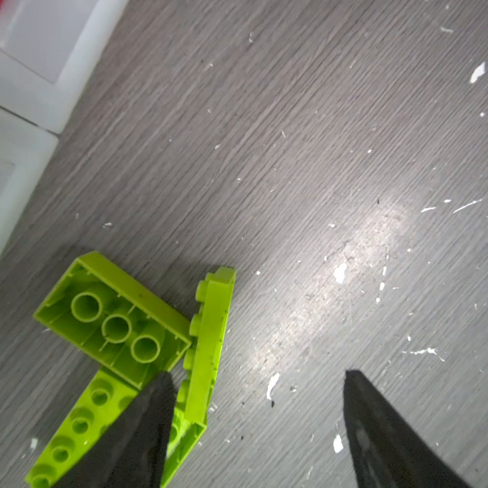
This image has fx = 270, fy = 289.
If the camera image is displayed rotated a half-turn, which side, right or left, would the upturned brick at (x=112, y=326) be on relative to the edge-on brick at (x=210, y=338)?
right
A point one quarter of the way from the edge-on brick at (x=210, y=338) toward the upturned brick at (x=112, y=326) lies on which side of the edge-on brick at (x=210, y=338), left or right?
left
Were the photo reflected across its horizontal midline, where would the studded plate at (x=80, y=417) end up, left or right?
left
